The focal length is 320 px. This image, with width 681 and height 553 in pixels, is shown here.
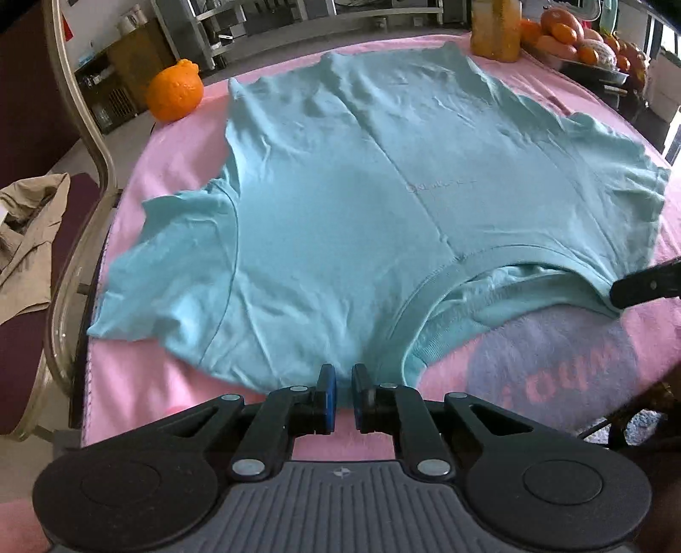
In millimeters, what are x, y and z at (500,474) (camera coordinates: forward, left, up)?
(53, -33, -37)

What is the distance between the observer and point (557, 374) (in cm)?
14.7

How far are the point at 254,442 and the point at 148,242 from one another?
0.238 meters

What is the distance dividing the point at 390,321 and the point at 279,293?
0.241 feet

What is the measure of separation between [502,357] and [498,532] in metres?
0.136

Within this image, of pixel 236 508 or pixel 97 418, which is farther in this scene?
pixel 97 418

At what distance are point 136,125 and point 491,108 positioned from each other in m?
2.207

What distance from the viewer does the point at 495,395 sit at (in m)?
0.151

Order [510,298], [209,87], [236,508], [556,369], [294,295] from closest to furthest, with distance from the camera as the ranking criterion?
[236,508] < [556,369] < [510,298] < [294,295] < [209,87]

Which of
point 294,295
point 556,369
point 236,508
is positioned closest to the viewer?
point 236,508

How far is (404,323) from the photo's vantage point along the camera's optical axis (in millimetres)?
179

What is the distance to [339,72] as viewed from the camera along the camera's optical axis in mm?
368

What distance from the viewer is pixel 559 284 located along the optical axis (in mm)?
172

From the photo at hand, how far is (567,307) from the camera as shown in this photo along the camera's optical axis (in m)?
0.166

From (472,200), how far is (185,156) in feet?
1.090

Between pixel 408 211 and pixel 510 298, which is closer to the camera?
pixel 510 298

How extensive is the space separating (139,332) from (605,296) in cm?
33.6

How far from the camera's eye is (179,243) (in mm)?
233

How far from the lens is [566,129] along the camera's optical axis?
0.238 meters

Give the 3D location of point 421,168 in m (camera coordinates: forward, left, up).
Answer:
(0.243, -0.065, 0.110)

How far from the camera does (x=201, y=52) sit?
4.910 ft

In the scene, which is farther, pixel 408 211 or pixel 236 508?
pixel 408 211

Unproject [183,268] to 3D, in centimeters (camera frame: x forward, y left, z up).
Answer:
(22.3, 12.4, 2.5)
